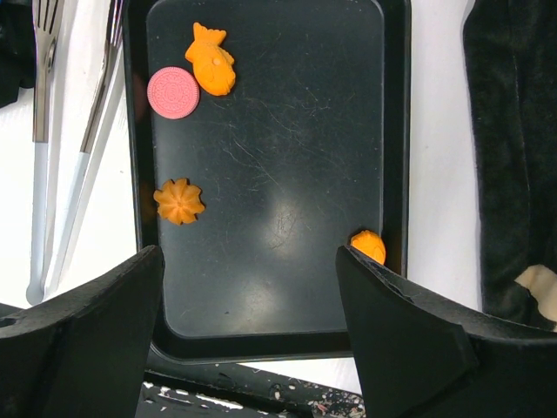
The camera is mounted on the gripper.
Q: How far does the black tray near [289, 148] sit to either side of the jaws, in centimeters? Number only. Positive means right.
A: 3.5
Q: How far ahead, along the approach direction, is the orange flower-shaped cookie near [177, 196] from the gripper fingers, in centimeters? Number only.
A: 14.1
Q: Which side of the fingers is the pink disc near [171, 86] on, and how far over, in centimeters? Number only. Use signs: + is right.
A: -7.0
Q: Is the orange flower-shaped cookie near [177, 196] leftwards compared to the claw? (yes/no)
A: Yes
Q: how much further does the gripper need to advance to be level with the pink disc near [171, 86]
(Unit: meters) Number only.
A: 0.211
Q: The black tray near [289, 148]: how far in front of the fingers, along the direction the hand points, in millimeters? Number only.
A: 181
